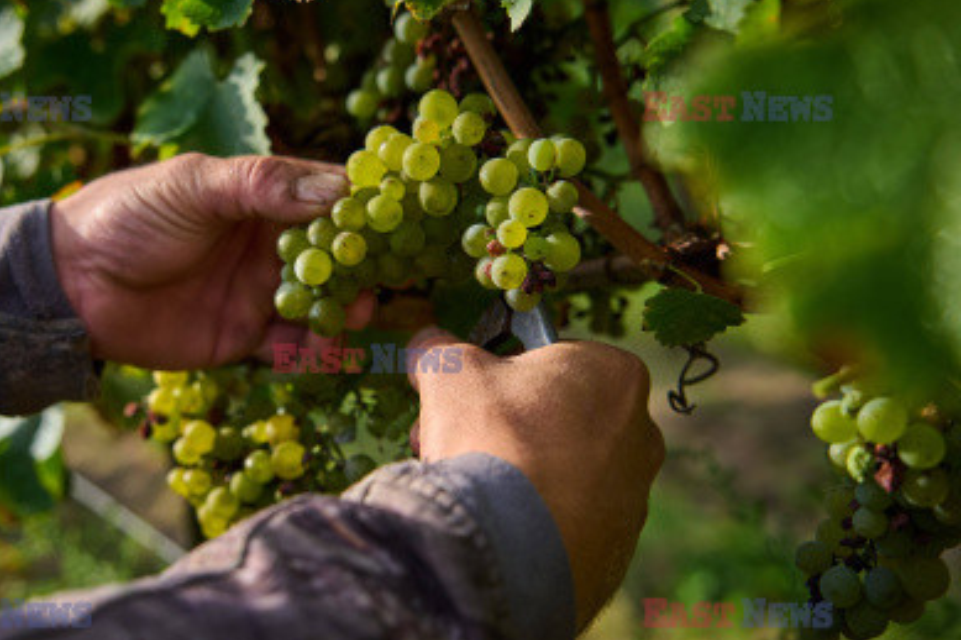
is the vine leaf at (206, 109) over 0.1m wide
No
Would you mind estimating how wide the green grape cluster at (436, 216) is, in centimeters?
8.7cm
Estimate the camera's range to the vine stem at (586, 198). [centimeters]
56.7cm
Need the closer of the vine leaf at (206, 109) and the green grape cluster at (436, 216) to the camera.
The green grape cluster
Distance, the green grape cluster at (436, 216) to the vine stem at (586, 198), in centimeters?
5.9cm
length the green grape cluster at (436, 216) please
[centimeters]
12.3cm
